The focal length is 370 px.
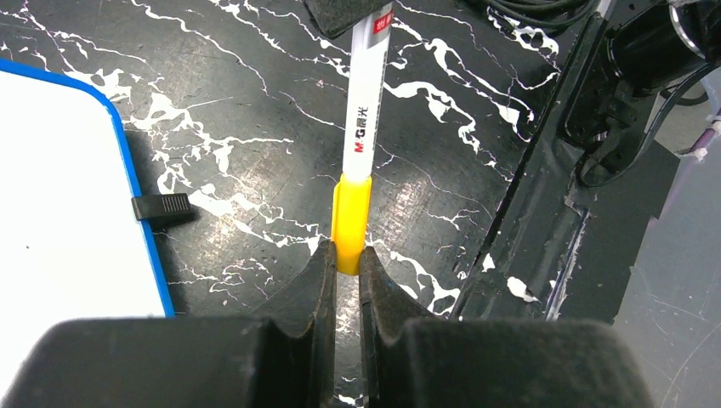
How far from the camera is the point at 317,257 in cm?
12.4

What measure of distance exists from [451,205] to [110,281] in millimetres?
216

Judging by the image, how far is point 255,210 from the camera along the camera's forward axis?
0.795 feet

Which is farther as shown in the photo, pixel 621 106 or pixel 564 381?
pixel 621 106

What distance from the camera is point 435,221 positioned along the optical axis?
267 mm

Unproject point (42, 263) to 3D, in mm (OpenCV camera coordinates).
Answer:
(-133, 24, 155)

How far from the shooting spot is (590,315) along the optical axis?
0.918 feet

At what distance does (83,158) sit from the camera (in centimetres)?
18.5

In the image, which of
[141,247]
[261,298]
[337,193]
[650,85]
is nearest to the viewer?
[337,193]

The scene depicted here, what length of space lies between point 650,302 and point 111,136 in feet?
1.33

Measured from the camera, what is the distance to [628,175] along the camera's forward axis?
308 millimetres

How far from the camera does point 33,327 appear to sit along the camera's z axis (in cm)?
14.6

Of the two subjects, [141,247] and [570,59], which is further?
[570,59]

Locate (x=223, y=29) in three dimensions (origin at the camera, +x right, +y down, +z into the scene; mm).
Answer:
(-92, -126, 257)

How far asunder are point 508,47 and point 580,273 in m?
0.19

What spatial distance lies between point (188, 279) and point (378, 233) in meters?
0.13

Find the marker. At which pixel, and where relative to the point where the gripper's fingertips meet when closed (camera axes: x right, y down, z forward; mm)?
(366, 111), offset (6, -47, -39)

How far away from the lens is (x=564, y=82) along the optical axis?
310mm
